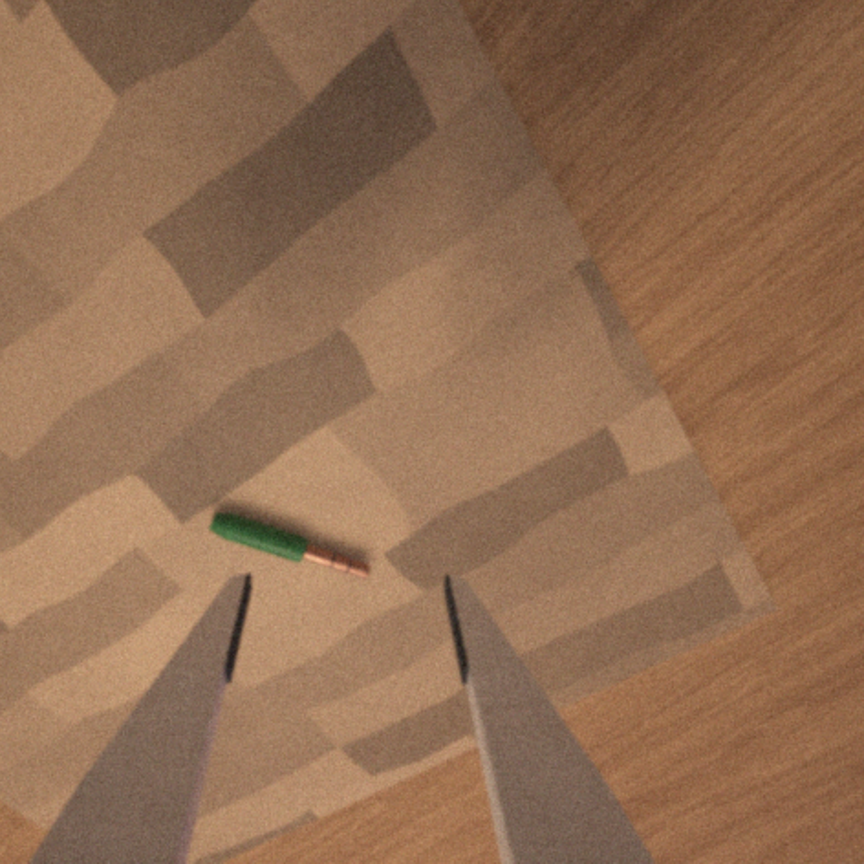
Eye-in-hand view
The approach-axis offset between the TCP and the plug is 0.073m.
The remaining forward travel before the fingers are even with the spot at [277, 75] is 0.083m.
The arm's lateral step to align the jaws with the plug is 0.029m to the left.
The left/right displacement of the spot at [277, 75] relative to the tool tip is 0.022m to the left.
